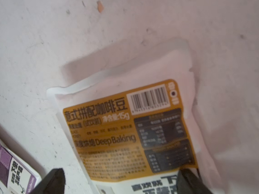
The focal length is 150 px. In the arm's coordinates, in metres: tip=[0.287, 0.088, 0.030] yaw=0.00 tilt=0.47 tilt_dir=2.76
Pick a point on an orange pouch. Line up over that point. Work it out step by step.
Orange pouch: at (124, 135)
Spot straight below the gripper: (131, 166)
Offset right in the image ≈ -0.006 m
Offset up in the image ≈ 0.021 m
Image right, in the arm's axes = (cos(yaw), sin(yaw)) = (cos(0.00), sin(0.00)) = (1.000, 0.000)
Image up, in the arm's axes = (-sin(yaw), cos(yaw)) = (0.000, 1.000)
Move = offset right × image right + offset up × image up = -0.006 × (1.000, 0.000) + 0.021 × (0.000, 1.000) = (-0.006, 0.021) m
Goal = tip + move = (0.287, 0.088) + (-0.006, 0.021) = (0.281, 0.109) m
Distance to move = √((-0.006)² + 0.021²) = 0.022 m
Lined up to begin with (within 0.02 m)? 0.022 ≥ 0.02, so no
